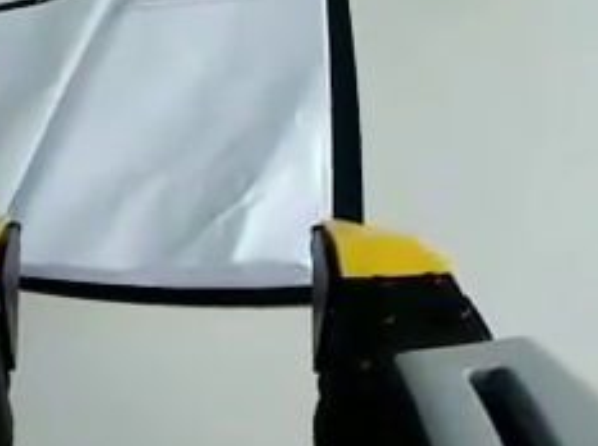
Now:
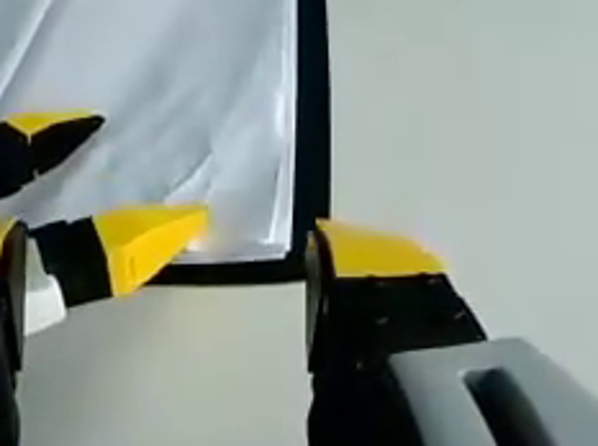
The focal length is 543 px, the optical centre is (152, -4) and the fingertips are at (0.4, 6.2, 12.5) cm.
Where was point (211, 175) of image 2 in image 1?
[251, 212]
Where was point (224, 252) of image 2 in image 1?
[265, 278]
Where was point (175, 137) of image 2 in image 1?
[220, 175]
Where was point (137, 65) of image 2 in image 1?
[180, 109]
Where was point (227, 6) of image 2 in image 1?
[264, 61]
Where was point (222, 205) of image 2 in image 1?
[260, 242]
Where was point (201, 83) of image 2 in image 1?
[242, 130]
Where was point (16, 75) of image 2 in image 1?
[60, 107]
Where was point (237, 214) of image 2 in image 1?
[273, 249]
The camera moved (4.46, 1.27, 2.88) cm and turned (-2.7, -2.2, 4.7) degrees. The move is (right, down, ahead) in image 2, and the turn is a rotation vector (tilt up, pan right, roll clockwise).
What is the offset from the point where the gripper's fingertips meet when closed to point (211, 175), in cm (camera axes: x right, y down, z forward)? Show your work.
In image 1: (251, 212)
Lens distortion: too large to triangulate
Estimated depth: about 21.1 cm
Right of the camera: about 2.4 cm
Down from the camera: about 7.3 cm
From the fingertips = (right, down, depth) - fingertips = (2.4, 7.3, 21.1) - (0.4, 6.2, 12.5) = (2.0, 1.1, 8.6) cm
Is that point where the fingertips would close? no
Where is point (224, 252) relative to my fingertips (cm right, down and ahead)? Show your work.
In image 1: (265, 278)
Lens distortion: too large to triangulate
Estimated depth: about 18.8 cm
Right of the camera: about 2.7 cm
Down from the camera: about 9.7 cm
From the fingertips = (right, down, depth) - fingertips = (2.7, 9.7, 18.8) - (0.4, 6.2, 12.5) = (2.3, 3.5, 6.3) cm
Is that point where the fingertips would close? no
